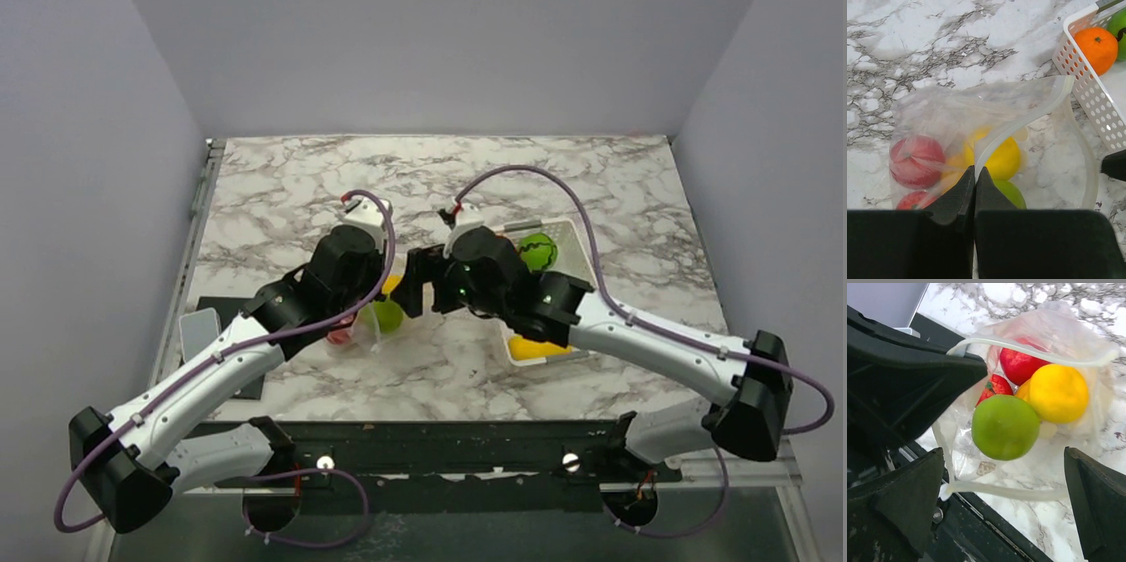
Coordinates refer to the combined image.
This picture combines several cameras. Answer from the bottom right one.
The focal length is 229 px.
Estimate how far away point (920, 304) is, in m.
0.53
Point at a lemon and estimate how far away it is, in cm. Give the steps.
Location: (1058, 393)
Edge pixels: (1034, 372), (1081, 416)
Size in the image = sqrt((1081 - 1034)^2 + (416 - 372)^2) = 64 px
Real size ≈ 7.1 cm
Depth = focal length * real size / size in the image = 229 * 7.1 / 64 = 25.4 cm
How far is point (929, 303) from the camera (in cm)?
51.4
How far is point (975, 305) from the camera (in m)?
0.46
